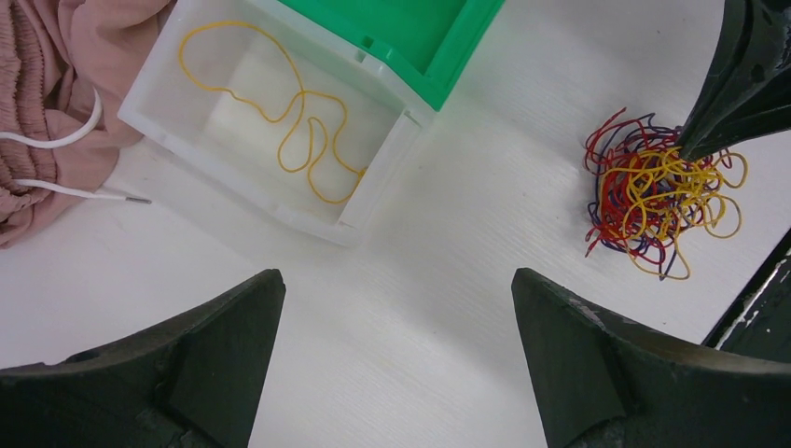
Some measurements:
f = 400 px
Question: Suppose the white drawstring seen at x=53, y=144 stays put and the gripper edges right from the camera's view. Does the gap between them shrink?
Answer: no

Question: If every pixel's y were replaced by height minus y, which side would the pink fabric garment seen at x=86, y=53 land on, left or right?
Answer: left

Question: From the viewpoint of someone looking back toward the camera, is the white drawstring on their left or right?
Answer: right

